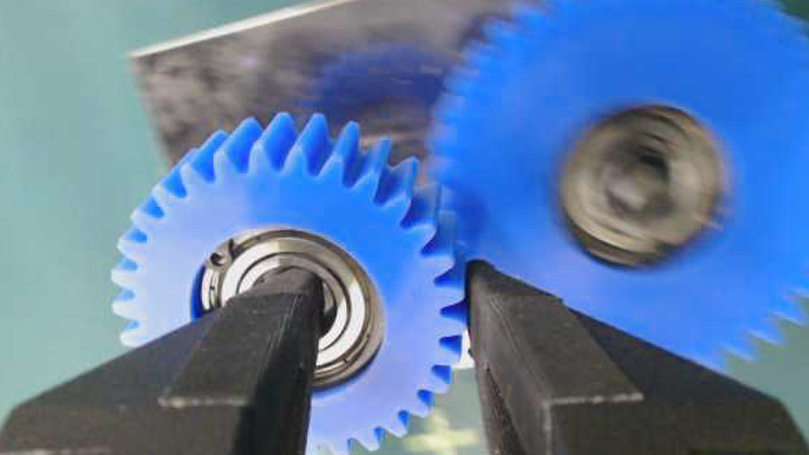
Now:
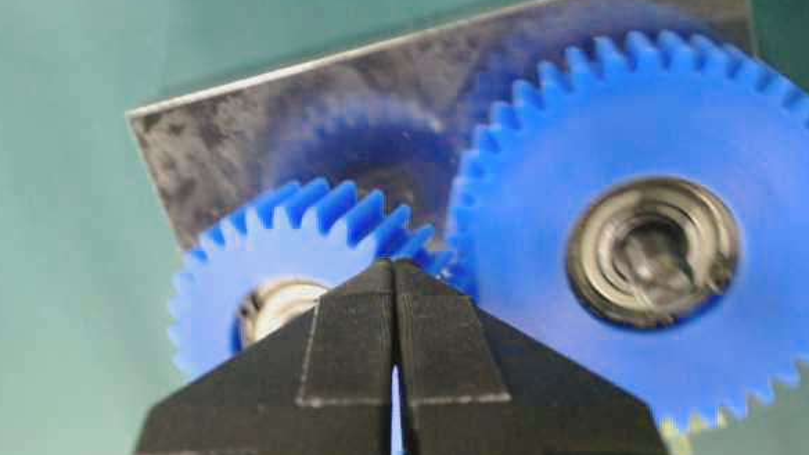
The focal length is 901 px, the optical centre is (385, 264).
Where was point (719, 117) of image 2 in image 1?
[710, 43]
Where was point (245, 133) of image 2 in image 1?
[246, 78]
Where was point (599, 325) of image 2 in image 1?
[591, 264]
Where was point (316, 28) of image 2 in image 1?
out of view
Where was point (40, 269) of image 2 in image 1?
[46, 221]
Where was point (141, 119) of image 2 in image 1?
[142, 62]
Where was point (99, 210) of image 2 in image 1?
[103, 161]
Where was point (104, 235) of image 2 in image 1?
[108, 187]
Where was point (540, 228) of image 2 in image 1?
[529, 158]
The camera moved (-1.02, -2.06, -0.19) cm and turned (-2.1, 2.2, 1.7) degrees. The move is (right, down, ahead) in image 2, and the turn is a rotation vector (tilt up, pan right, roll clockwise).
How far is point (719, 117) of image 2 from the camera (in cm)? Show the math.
In image 1: (710, 43)
Lens distortion: small
Corrected for the turn = (710, 43) rotated by (2.1, -2.2, -1.7) degrees = (667, 2)
Disparity in y = 2 - 117 = -115 px
Pixels from centre = 2 - 264 = -262 px
Depth = (focal length × move down - pixels from centre × move ahead) / disparity = (901 × (-2.06) - (-262) × (-0.19)) / (-115) = (-1856.06 - 49.78) / (-115) = -1905.84 / (-115) = 16.6 cm
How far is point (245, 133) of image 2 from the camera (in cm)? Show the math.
In image 1: (246, 78)
Lens distortion: small
Corrected for the turn = (246, 78) rotated by (2.1, -2.2, -1.7) degrees = (203, 47)
Disparity in y = 47 - 133 = -86 px
Pixels from centre = 47 - 264 = -217 px
Depth = (focal length × move down - pixels from centre × move ahead) / disparity = (901 × (-2.06) - (-217) × (-0.19)) / (-86) = (-1856.06 - 41.23) / (-86) = -1897.29 / (-86) = 22.1 cm
